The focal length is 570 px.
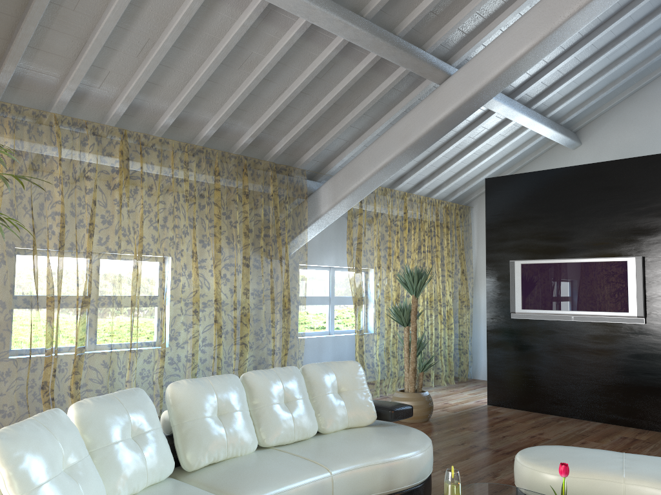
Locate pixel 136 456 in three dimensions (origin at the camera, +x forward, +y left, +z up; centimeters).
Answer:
(247, 84, -91)

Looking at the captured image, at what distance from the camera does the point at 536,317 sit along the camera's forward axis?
241 inches

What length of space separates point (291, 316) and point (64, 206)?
461 cm

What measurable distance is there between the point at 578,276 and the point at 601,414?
4.48 ft

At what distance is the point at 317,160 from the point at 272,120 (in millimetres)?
1099

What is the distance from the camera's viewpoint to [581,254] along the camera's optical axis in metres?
5.87

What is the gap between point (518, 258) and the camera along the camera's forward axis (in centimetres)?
634

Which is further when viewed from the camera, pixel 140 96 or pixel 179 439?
pixel 140 96

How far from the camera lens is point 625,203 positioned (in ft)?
18.4

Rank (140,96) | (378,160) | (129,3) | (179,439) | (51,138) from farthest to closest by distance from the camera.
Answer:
(51,138) > (378,160) > (140,96) > (129,3) > (179,439)

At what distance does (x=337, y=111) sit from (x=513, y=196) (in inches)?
89.2

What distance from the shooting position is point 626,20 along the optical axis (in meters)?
5.82

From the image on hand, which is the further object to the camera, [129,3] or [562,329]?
[562,329]

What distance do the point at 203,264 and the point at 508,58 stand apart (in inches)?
272

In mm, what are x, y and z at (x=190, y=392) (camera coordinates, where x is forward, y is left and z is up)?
(2882, 707, -733)

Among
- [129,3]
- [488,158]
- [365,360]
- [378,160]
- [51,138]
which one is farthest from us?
[365,360]

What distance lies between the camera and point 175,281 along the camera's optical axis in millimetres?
9849

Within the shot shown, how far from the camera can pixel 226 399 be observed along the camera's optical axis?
2999 mm

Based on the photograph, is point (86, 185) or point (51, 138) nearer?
point (86, 185)

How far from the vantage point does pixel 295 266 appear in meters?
11.6

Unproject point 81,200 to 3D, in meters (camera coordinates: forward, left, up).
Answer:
(9.32, 4.05, 0.77)

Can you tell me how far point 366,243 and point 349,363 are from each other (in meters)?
9.31

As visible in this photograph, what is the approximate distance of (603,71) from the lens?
21.4 ft
